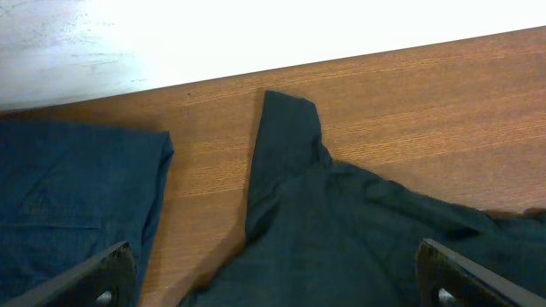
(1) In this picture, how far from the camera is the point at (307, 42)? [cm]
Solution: Approximately 33.5 centimetres.
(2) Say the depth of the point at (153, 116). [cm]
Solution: Roughly 38.1 centimetres from the viewpoint.
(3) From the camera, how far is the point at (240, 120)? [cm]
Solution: 37.4 centimetres from the camera.
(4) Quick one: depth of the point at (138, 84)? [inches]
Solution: Roughly 14.7 inches.
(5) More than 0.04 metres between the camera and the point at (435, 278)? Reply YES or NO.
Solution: YES.
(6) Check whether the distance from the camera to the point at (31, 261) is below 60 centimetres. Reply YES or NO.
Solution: YES.
